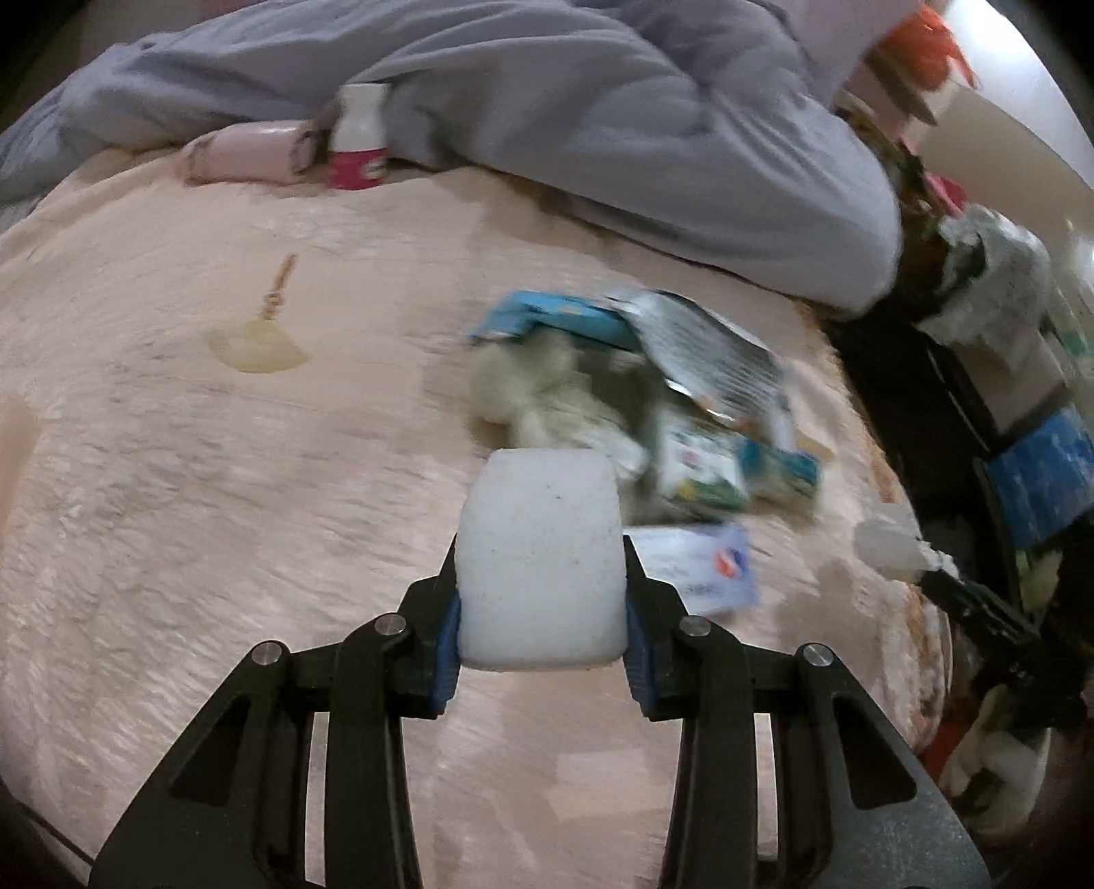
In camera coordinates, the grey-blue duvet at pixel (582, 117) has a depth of 251 mm.
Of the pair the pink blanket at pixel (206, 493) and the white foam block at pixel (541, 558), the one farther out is the pink blanket.
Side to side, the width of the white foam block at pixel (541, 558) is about 39 mm.
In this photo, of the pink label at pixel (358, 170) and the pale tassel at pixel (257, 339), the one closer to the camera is the pale tassel.
